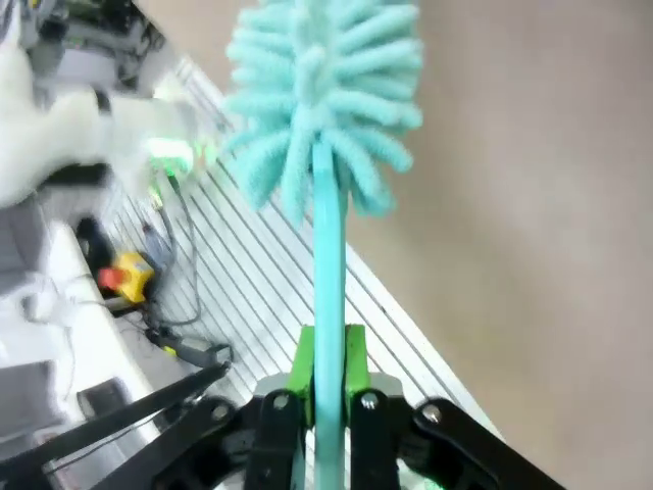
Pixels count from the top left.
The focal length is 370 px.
farther-by pixel (253, 279) vs pixel (334, 266) (mm): 462
lens-to-pixel (468, 239) distance (mm): 292
pixel (598, 159) depth estimate (mm): 232
true distance pixel (598, 159) to pixel (334, 266) (mm): 256
pixel (86, 47) camera distance (mm): 1481
range to pixel (343, 162) (mm): 119
depth to pixel (464, 197) (mm): 289
range pixel (86, 47) to pixel (468, 239) (mm): 2159
